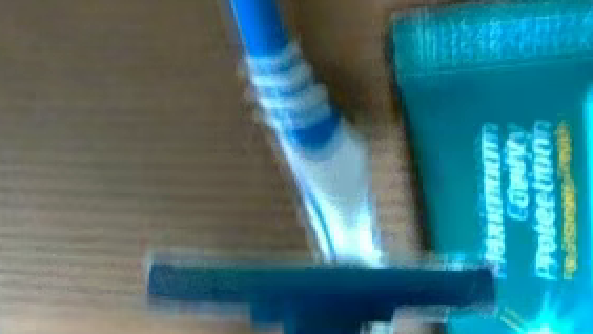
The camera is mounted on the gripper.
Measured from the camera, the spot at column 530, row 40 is 93 millimetres away.
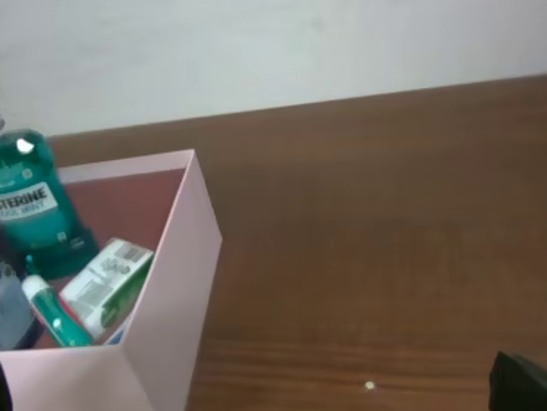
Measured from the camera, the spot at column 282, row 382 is 296 millimetres away.
